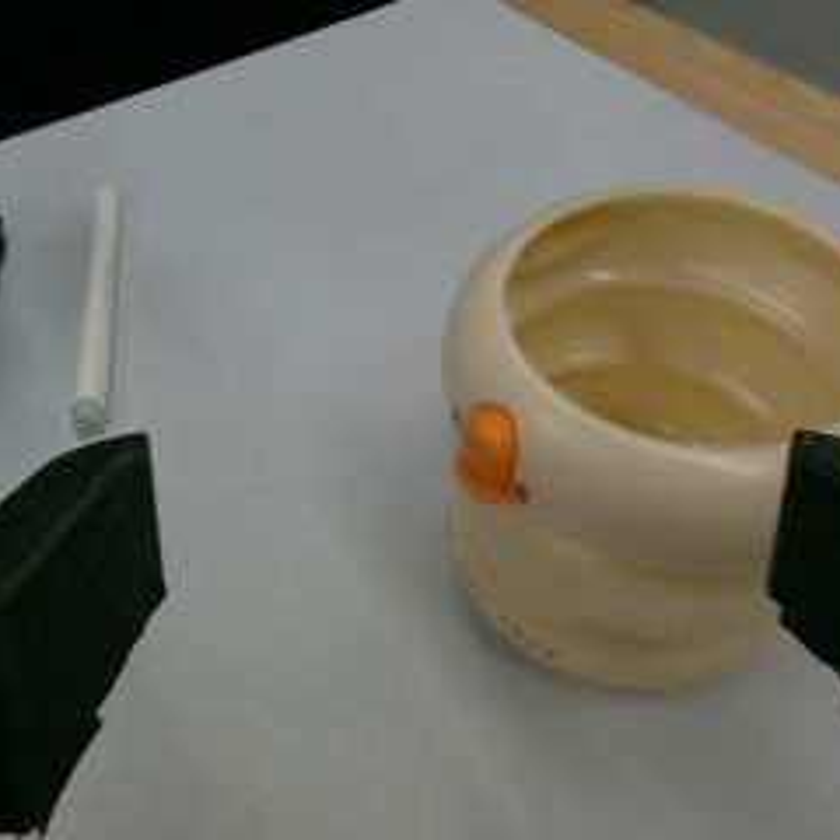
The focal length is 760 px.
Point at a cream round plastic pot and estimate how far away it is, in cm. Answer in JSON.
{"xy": [673, 327], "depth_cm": 21.0}
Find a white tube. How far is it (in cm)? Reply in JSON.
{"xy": [96, 323], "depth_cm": 30.0}
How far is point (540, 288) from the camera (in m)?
0.20
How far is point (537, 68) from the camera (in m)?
0.42
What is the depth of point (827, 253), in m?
0.18
